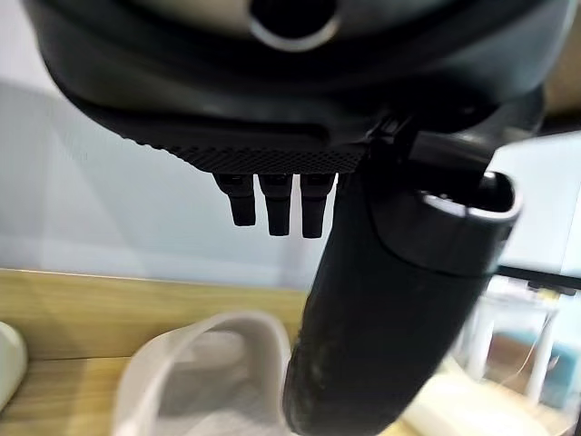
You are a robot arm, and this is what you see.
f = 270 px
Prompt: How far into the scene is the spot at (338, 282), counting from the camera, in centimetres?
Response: About 7.0 cm

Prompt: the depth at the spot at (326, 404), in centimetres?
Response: About 8.8 cm

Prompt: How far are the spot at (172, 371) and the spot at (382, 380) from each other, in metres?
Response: About 0.223 m

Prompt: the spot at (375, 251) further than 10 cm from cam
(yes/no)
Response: No

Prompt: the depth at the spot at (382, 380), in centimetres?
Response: About 8.0 cm

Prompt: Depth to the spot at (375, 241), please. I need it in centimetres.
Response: About 6.1 cm

